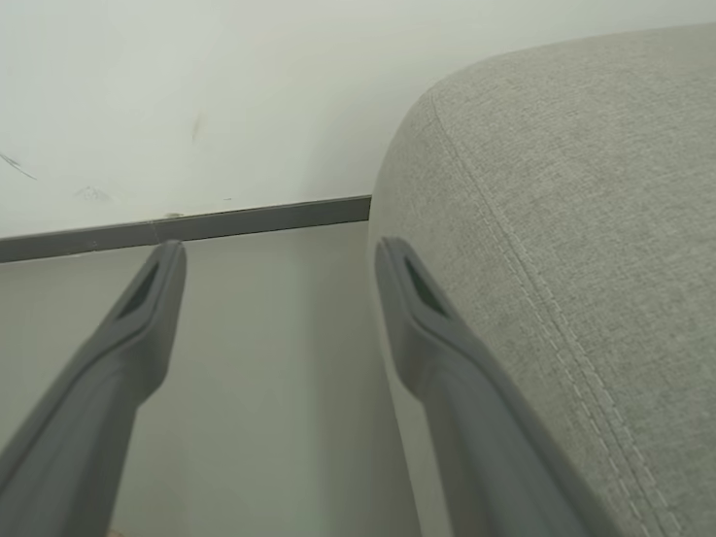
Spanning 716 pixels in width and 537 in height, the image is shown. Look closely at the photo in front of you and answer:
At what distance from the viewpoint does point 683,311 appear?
182mm

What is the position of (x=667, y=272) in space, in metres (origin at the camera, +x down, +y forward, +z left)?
(0.001, 0.191, -0.107)

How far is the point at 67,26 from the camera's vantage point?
45.8cm

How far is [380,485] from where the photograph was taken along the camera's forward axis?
474 mm

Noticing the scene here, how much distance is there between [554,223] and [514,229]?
16mm

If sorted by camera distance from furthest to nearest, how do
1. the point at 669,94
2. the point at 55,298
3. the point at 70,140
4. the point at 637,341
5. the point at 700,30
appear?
the point at 55,298
the point at 70,140
the point at 700,30
the point at 669,94
the point at 637,341

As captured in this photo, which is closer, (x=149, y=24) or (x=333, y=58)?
(x=149, y=24)

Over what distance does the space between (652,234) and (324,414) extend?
15.21 inches

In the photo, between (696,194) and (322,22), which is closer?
(696,194)

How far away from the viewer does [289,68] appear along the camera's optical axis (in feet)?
1.79

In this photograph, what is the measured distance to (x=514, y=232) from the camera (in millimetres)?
232

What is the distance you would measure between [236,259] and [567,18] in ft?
1.62

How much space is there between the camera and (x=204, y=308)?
612 millimetres

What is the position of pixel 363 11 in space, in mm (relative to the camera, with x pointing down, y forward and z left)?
(-280, 516, -8)

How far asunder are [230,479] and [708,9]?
2.365ft

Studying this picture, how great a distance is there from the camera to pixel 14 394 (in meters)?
0.51

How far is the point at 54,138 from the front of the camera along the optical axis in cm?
54.6

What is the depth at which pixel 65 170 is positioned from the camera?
1.909ft

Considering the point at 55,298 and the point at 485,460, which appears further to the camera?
the point at 55,298

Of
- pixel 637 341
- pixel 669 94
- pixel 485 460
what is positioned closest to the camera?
pixel 485 460

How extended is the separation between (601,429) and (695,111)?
6.36 inches

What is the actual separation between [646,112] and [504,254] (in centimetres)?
10.1

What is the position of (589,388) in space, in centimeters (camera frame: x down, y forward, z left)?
(4.0, 18.4, -7.7)
